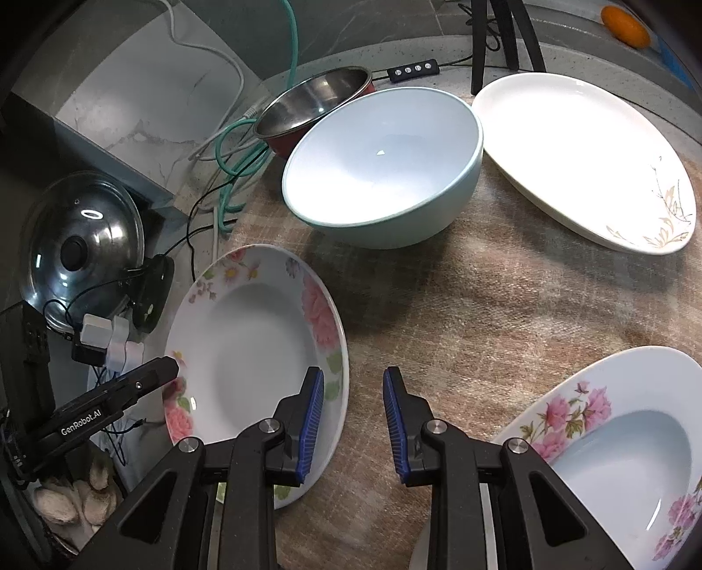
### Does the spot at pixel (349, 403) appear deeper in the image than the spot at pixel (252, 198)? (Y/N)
N

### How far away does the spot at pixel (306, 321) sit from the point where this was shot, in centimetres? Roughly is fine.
15 centimeters

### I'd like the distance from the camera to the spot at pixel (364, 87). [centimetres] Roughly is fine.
15 centimeters

